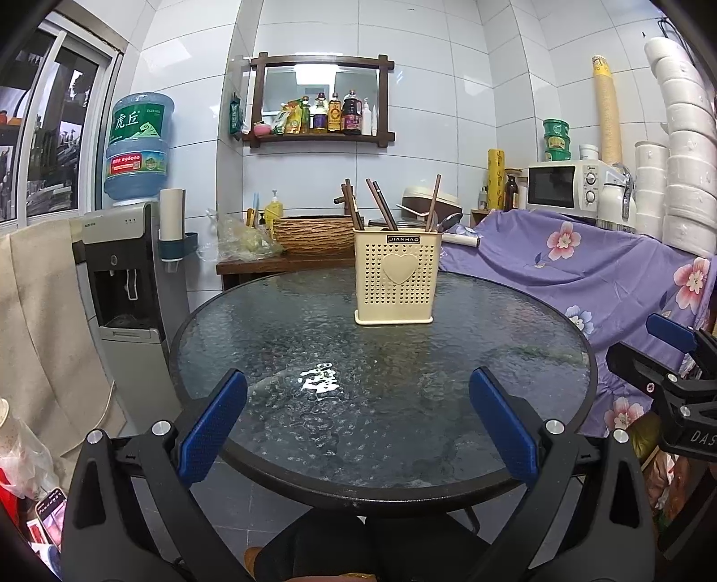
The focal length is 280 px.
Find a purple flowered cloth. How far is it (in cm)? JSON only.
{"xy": [582, 272], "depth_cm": 69.7}
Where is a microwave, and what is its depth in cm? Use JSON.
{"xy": [564, 186], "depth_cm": 88.1}
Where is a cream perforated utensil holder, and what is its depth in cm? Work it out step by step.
Location: (395, 277)
Endpoints: (355, 277), (436, 276)
Span in pixels = √((436 − 355)² + (277 − 276)²) = 81 px
True span ≈ 13.2 cm
Distance = focal length × true span / span in pixels = 280 × 13.2 / 81 = 45.6 cm
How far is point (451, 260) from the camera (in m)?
1.037
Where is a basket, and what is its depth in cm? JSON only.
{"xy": [313, 233], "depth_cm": 98.8}
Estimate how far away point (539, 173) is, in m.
1.025
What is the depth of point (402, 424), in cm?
24.0
